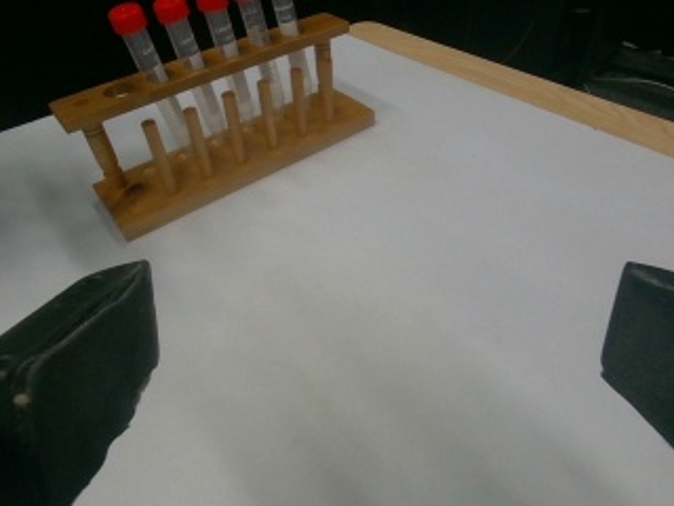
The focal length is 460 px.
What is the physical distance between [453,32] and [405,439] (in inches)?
60.11

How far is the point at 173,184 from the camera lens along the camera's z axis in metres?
0.340

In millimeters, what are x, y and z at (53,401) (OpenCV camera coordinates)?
(-36, 19, 58)

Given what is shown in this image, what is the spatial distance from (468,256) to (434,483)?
5.83 inches

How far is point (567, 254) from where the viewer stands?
30.2cm

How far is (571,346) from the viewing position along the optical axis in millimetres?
253

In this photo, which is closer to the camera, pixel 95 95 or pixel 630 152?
pixel 95 95

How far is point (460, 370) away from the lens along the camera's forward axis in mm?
246

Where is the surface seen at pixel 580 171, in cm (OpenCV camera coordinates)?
(19.2, -6.4, 36.2)

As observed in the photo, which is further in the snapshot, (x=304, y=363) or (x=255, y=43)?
(x=255, y=43)

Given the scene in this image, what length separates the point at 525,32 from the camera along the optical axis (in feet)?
4.623

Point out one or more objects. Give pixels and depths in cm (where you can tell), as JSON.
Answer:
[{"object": "tubes", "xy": [144, 51], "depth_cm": 30.4}, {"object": "rack", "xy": [224, 135]}]

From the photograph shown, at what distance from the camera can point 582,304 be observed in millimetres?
273

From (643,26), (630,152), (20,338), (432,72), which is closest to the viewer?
(20,338)

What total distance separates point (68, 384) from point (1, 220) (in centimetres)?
37.6

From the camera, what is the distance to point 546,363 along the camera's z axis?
0.247 metres

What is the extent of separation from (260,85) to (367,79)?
19.0 cm

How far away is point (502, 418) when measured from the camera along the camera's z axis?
0.227 m
